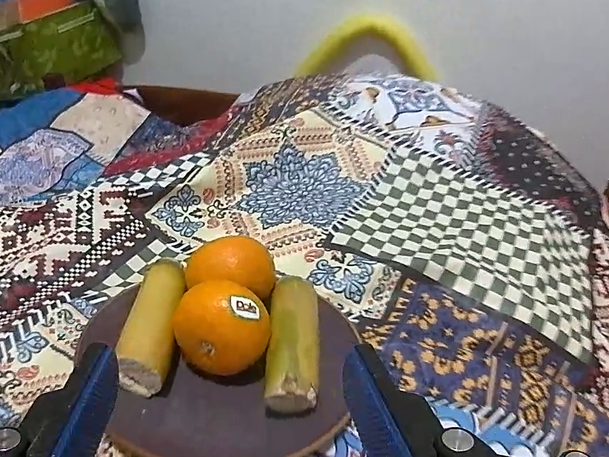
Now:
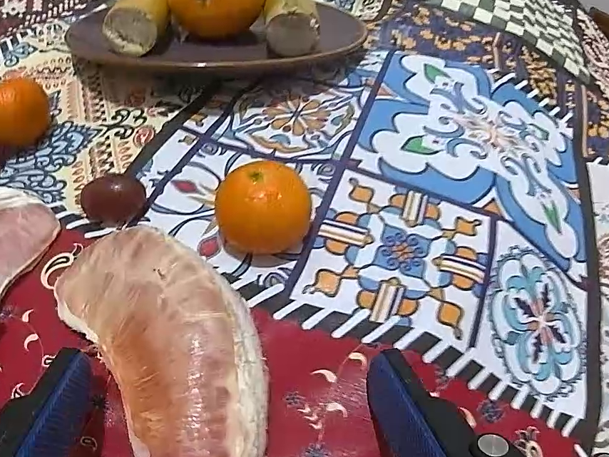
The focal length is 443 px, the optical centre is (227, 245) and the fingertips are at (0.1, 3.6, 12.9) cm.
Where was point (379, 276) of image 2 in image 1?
out of view
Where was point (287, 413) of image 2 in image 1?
out of view
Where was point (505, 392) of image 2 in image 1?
out of view
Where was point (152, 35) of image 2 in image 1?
[157, 383]
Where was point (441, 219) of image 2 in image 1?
out of view
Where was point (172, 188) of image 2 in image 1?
out of view
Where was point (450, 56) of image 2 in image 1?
[445, 384]
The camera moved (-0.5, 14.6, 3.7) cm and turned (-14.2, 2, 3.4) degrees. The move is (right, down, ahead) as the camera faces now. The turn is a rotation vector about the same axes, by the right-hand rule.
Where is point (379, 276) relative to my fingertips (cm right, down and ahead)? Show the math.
Same point in image 1: out of view, so can't triangulate
Depth by eye: about 14.6 cm
Right of the camera: about 5.2 cm
Down from the camera: about 1.1 cm
From the fingertips = (right, down, depth) - fingertips = (5.2, 1.1, 14.6) - (0.1, 3.6, 12.9) = (5.1, -2.5, 1.7) cm
Between the fingers? no
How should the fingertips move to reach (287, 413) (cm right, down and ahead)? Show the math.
Same point in image 1: out of view, so can't triangulate
Depth by eye: about 11.8 cm
Right of the camera: about 1.7 cm
Down from the camera: about 4.8 cm
From the fingertips = (right, down, depth) - fingertips = (1.7, 4.8, 11.8) - (0.1, 3.6, 12.9) = (1.6, 1.2, -1.1) cm
Between the fingers? yes
